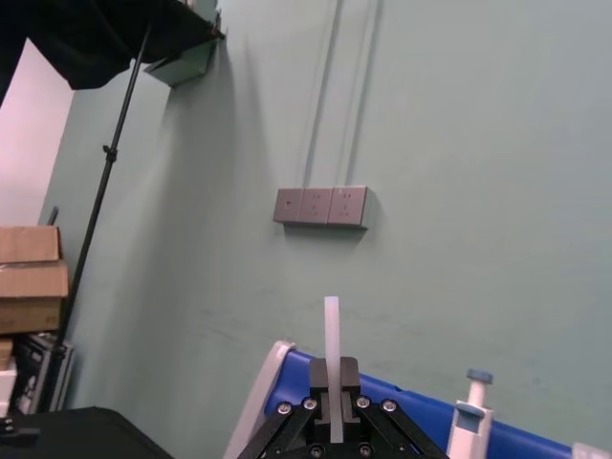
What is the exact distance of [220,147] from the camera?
1.271m

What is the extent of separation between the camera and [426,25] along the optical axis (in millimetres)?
866

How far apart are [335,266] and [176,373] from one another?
0.646 meters

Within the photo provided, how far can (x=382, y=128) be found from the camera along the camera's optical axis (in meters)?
0.877

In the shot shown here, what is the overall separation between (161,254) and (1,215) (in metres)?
1.586

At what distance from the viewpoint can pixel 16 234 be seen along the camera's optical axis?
1.571 metres

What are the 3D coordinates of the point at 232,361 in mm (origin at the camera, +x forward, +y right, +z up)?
(1011, -207, -340)

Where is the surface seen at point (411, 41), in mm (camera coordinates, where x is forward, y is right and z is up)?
(883, 240, 458)

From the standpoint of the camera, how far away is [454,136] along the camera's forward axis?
0.764 m

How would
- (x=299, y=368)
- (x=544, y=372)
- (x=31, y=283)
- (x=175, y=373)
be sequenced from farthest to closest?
(x=31, y=283), (x=175, y=373), (x=544, y=372), (x=299, y=368)

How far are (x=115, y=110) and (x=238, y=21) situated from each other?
0.985 m

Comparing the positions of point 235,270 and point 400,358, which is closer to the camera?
point 400,358

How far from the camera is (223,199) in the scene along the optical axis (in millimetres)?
1195

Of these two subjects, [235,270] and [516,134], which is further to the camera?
[235,270]

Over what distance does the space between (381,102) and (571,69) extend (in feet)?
1.239

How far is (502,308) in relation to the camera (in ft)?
2.105

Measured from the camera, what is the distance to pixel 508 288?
642 mm

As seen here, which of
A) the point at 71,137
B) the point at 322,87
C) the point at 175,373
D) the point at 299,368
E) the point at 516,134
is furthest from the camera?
the point at 71,137

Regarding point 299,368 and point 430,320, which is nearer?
point 299,368

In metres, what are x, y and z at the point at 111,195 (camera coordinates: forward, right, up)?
(1.737, -0.921, 0.186)

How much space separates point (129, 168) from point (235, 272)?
93.1cm

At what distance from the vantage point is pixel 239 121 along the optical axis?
4.057ft

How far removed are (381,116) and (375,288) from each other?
40.6 centimetres
